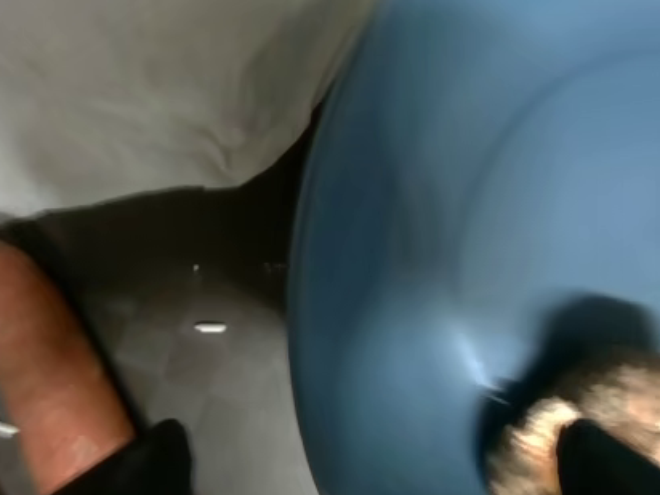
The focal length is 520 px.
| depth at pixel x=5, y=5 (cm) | 10 |
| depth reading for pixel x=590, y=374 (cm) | 13 |
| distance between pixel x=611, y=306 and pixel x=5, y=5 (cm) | 15 |
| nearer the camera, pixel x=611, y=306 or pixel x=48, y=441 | pixel x=48, y=441 |
